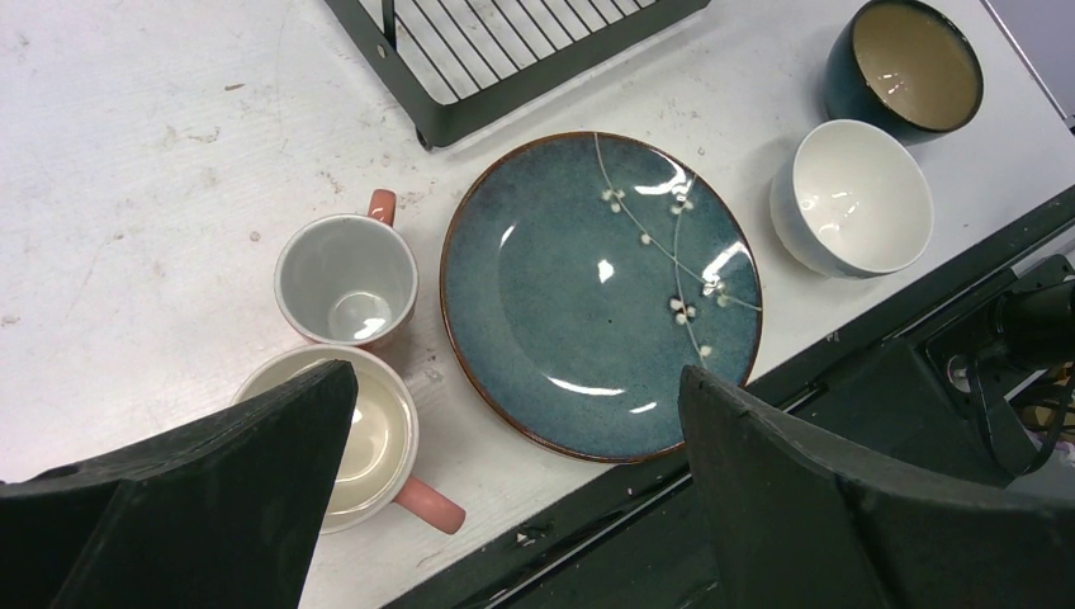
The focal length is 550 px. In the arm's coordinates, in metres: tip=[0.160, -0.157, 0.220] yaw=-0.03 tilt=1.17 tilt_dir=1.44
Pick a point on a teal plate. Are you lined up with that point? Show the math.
Teal plate: at (602, 292)
Where the gripper would land, going straight down: (451, 424)
Offset right in the image ~ 0.091 m
Offset up in the image ~ 0.086 m
Image right, in the arm's axes = (cos(yaw), sin(yaw)) = (cos(-0.03), sin(-0.03)) = (1.000, -0.030)
Image up, in the arm's axes = (-sin(yaw), cos(yaw)) = (0.030, 1.000)
Move = offset right * image right + offset up * image up = 0.091 * (1.000, -0.030) + 0.086 * (0.030, 1.000) = (0.094, 0.083) m
Goal = tip + move = (0.160, -0.157) + (0.094, 0.083) = (0.254, -0.074) m
Distance to move = sqrt(0.094**2 + 0.083**2) = 0.125 m
Lined up (within 0.02 m)? 0.125 >= 0.02, so no
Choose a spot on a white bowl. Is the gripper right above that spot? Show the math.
White bowl: at (852, 197)
Where the gripper would land, going straight down: (451, 424)
Offset right in the image ~ 0.302 m
Offset up in the image ~ 0.180 m
Image right, in the arm's axes = (cos(yaw), sin(yaw)) = (cos(-0.03), sin(-0.03)) = (1.000, -0.030)
Image up, in the arm's axes = (-sin(yaw), cos(yaw)) = (0.030, 1.000)
Move = offset right * image right + offset up * image up = 0.302 * (1.000, -0.030) + 0.180 * (0.030, 1.000) = (0.307, 0.171) m
Goal = tip + move = (0.160, -0.157) + (0.307, 0.171) = (0.467, 0.014) m
Distance to move = sqrt(0.307**2 + 0.171**2) = 0.351 m
Lined up (within 0.02 m)? 0.351 >= 0.02, so no
